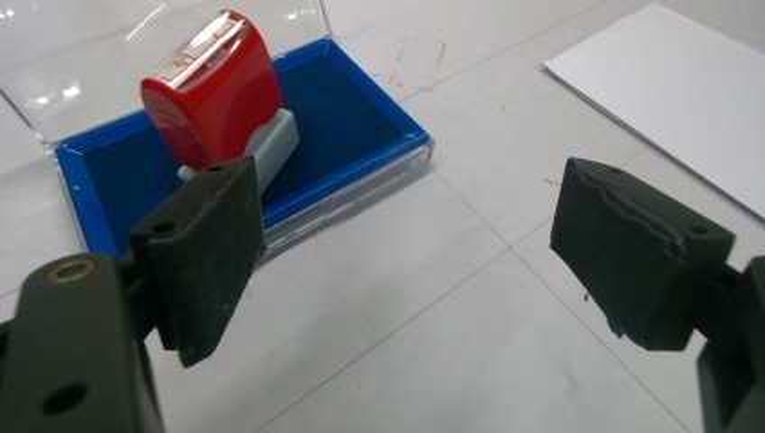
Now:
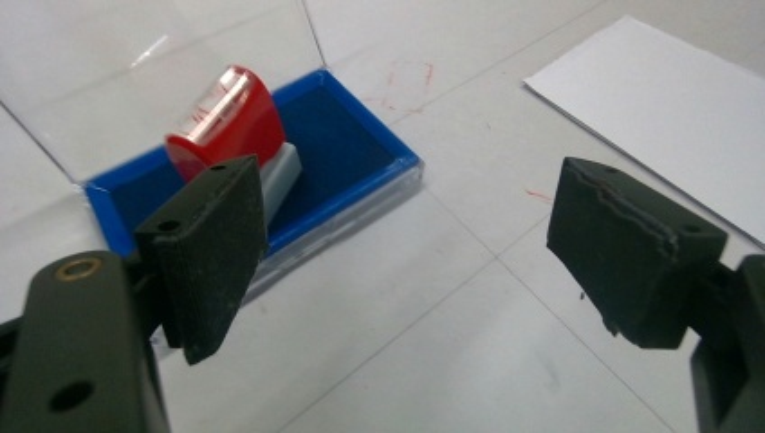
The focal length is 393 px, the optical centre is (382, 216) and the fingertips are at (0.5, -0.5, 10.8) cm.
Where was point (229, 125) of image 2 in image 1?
[217, 73]
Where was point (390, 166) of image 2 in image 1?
[396, 144]
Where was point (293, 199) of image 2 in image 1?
[288, 172]
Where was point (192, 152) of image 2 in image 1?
[172, 102]
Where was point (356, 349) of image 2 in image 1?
[350, 341]
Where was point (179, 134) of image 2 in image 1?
[158, 79]
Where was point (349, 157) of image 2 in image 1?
[351, 132]
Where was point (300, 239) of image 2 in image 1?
[293, 217]
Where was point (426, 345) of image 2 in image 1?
[429, 341]
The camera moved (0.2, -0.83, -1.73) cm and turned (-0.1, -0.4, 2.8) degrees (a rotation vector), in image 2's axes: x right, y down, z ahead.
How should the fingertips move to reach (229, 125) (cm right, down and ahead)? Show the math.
Same point in image 1: (217, 73)
Lens distortion: small
With the camera's turn undone = (217, 73) rotated by (0.1, 0.4, -2.8) degrees = (213, 81)
Parallax in y = 81 - 125 = -44 px
Pixels from centre = 81 - 216 = -135 px
Depth = (focal length * move down - pixels from centre * move ahead) / parallax = (393 * (-0.83) - (-135) * (-1.73)) / (-44) = (-326.19 - 233.55) / (-44) = -559.74 / (-44) = 12.7 cm
Right of the camera = (x - centre x) * depth / focal length = (229 - 382) * 12.7 / 393 = -4.9 cm
Down from the camera = (y - centre y) * depth / focal length = (125 - 216) * 12.7 / 393 = -2.9 cm
From the fingertips = (right, down, depth) - fingertips = (-4.9, -2.9, 12.7) - (0.5, -0.5, 10.8) = (-5.4, -2.4, 1.9) cm
If I closed now, would that point be between the fingertips? no
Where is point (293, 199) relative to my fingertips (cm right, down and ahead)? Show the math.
Same point in image 1: (288, 172)
Lens distortion: small
With the camera's turn undone = (288, 172) rotated by (0.1, 0.4, -2.8) degrees = (289, 176)
Parallax in y = 176 - 199 = -23 px
Pixels from centre = 176 - 216 = -40 px
Depth = (focal length * move down - pixels from centre * move ahead) / parallax = (393 * (-0.83) - (-40) * (-1.73)) / (-23) = (-326.19 - 69.2) / (-23) = -395.39 / (-23) = 17.2 cm
Right of the camera = (x - centre x) * depth / focal length = (293 - 382) * 17.2 / 393 = -3.9 cm
Down from the camera = (y - centre y) * depth / focal length = (199 - 216) * 17.2 / 393 = -0.7 cm
From the fingertips = (right, down, depth) - fingertips = (-3.9, -0.7, 17.2) - (0.5, -0.5, 10.8) = (-4.4, -0.2, 6.4) cm
If I closed now, would that point be between the fingertips? no
